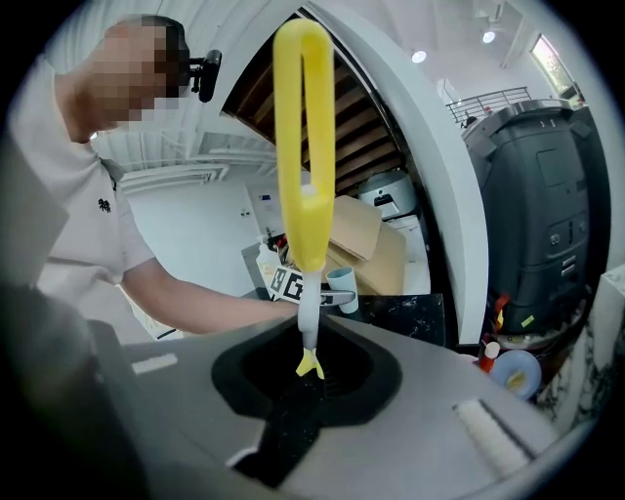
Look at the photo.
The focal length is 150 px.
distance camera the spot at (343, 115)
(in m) 1.38
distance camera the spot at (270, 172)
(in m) 3.14
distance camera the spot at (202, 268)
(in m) 2.01
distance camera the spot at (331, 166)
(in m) 0.07
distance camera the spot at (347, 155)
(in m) 1.90
